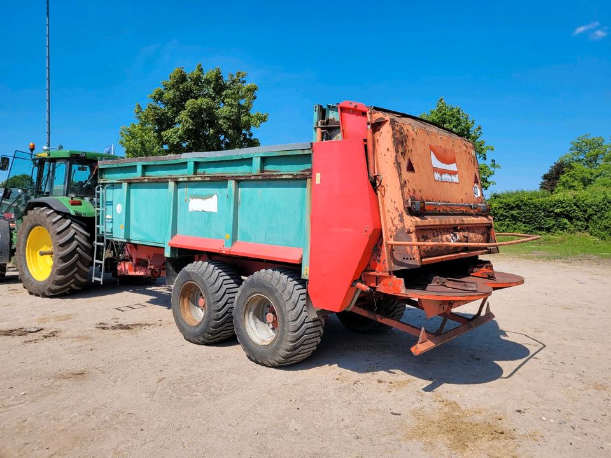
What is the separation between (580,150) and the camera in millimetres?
53156

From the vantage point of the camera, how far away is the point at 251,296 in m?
4.63

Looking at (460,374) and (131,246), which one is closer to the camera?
(460,374)

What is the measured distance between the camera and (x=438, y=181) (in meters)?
4.50

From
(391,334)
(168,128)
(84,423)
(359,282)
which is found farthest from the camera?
(168,128)

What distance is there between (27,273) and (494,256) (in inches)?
560

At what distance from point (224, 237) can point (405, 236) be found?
2.27m

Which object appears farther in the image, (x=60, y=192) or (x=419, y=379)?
(x=60, y=192)

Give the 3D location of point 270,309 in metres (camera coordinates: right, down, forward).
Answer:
(-0.39, 0.88, 4.71)

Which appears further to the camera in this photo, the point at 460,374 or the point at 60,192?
the point at 60,192

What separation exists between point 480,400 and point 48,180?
27.5 ft

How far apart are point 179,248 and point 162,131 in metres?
13.6

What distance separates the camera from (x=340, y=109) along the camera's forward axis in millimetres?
4191

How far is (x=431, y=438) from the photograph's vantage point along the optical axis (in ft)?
10.5

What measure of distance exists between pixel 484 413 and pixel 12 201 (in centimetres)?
940

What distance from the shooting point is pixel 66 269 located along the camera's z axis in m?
7.29

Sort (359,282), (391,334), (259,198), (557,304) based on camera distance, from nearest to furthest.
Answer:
(359,282)
(259,198)
(391,334)
(557,304)

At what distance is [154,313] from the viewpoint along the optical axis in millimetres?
6762

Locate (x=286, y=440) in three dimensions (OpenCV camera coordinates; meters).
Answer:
(-0.14, 1.55, 3.14)

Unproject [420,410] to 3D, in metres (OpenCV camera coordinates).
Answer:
(0.98, 1.55, 3.66)

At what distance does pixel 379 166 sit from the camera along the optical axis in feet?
13.1

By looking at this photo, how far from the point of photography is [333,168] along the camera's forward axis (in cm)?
407

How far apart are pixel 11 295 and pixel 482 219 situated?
8061mm
